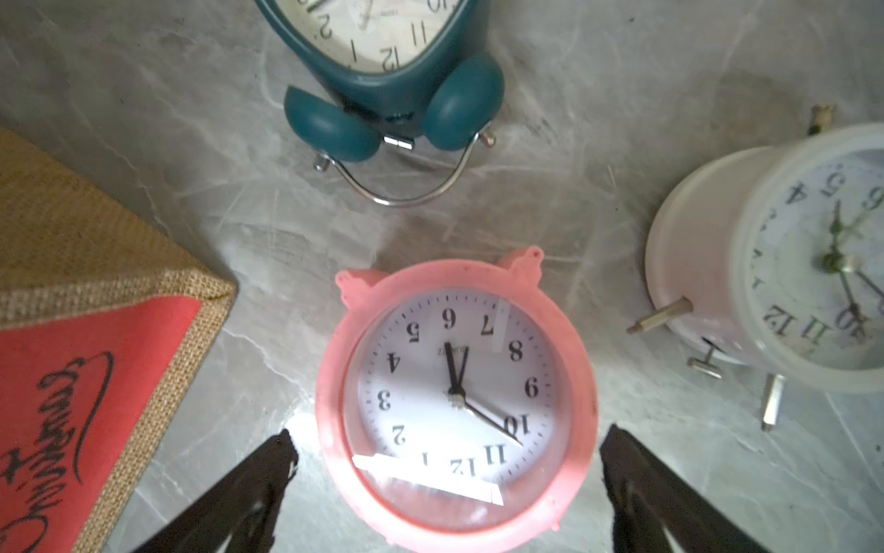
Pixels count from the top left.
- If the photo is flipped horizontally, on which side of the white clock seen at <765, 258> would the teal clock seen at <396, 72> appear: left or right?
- Right
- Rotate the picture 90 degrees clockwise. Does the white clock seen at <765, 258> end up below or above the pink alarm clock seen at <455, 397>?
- Below
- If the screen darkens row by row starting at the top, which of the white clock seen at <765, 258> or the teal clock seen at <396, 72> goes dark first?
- The teal clock
